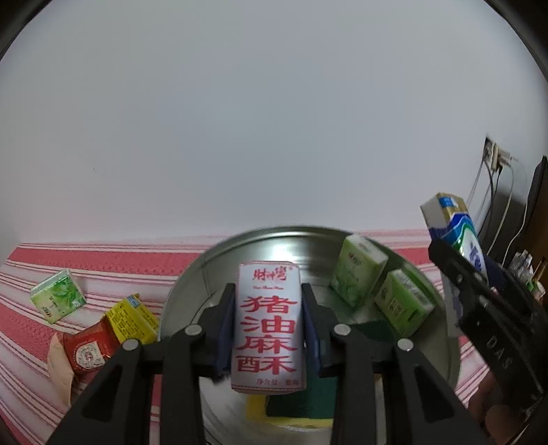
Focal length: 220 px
(1) Please report the distance between the lens and the point at [402, 398]. Tell me briefly.
Solution: Around 4.1 cm.
(2) I need to know: is the point at [99, 172] over 60 cm from the camera?
Solution: no
(3) Estimate the camera's range to the point at [358, 229]. Tell me briefly.
Solution: Close to 40.2 cm.
